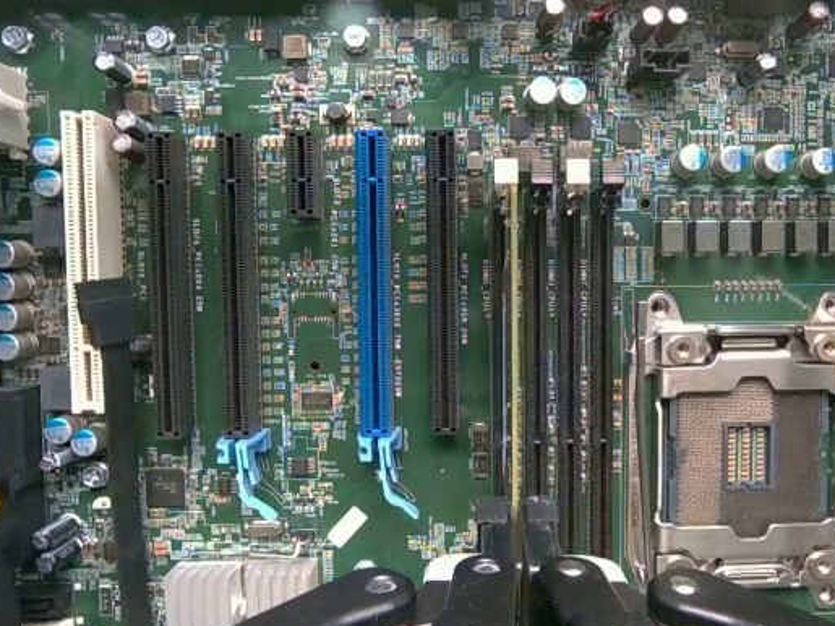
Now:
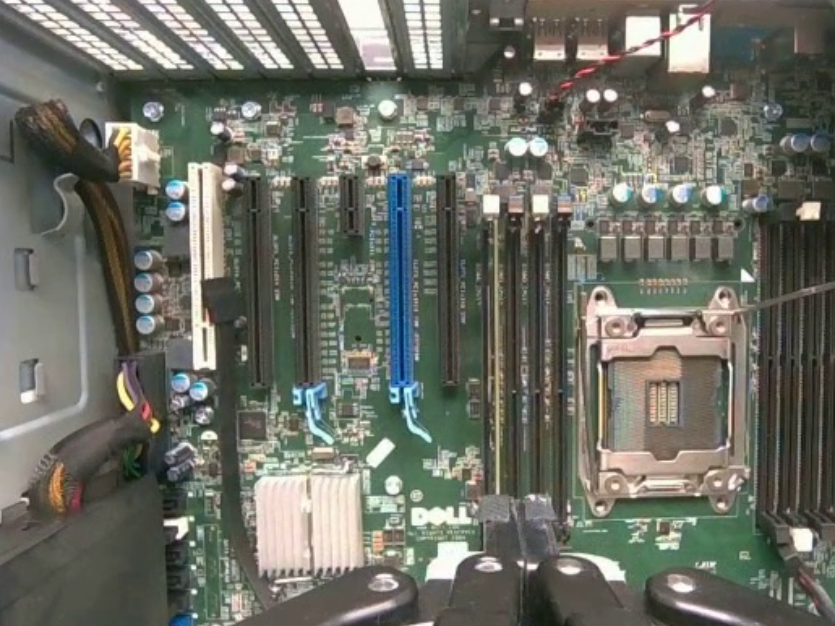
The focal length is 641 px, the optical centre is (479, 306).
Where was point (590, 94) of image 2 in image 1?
[649, 14]
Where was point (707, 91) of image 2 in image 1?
[818, 11]
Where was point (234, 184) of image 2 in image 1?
[131, 142]
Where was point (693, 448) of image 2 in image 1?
[789, 520]
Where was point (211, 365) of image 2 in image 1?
[98, 406]
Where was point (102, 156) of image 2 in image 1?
out of view
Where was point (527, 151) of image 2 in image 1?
[557, 97]
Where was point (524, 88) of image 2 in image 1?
[553, 4]
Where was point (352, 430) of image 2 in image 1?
[307, 495]
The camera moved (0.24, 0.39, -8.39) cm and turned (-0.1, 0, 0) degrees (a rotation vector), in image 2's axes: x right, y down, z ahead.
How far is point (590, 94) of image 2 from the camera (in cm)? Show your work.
In image 1: (649, 14)
Lens distortion: small
Corrected for the turn = (649, 14) rotated by (0.1, 0, 0) degrees = (649, 13)
Disparity in y = 13 - 94 = -81 px
Pixels from centre = 13 - 306 = -293 px
Depth = (focal length * move down - pixels from centre * move ahead) / disparity = (641 * 0.39 - (-293) * (-8.39)) / (-81) = (249.99 - 2458.27) / (-81) = -2208.28 / (-81) = 27.3 cm
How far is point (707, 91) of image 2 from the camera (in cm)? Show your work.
In image 1: (818, 11)
Lens distortion: small
Corrected for the turn = (818, 11) rotated by (0.1, 0, 0) degrees = (818, 10)
Disparity in x = 818 - 707 = 111 px
Pixels from centre = 818 - 479 = 339 px
Depth = (focal length * move right - pixels from centre * move ahead) / disparity = (641 * 0.24 - 339 * (-8.39)) / 111 = (153.84 - (-2844.21)) / 111 = 2998.05 / 111 = 27.0 cm
